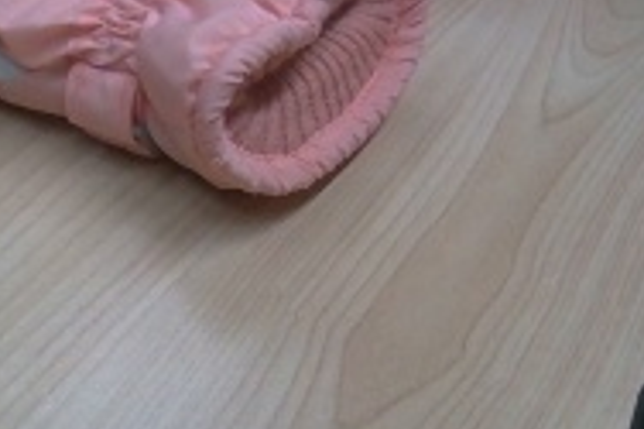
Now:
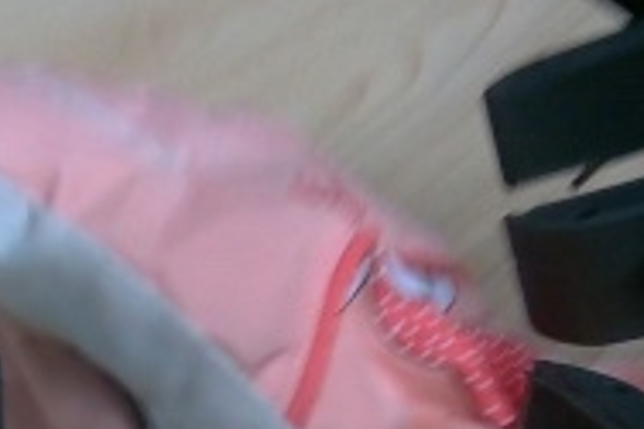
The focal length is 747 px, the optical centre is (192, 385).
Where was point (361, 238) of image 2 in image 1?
out of view
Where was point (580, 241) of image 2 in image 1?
moved
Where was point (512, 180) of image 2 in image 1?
out of view
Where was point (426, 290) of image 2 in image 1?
out of view
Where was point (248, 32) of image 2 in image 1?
out of view
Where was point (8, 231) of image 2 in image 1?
out of view
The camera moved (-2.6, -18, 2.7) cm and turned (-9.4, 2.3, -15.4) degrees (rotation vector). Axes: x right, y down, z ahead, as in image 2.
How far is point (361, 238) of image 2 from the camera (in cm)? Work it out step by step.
Match in image 1: out of view, so can't triangulate
Depth: about 9.8 cm
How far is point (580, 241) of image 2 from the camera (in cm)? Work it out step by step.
Match in image 1: it moved, so can't triangulate
Depth: about 10.9 cm
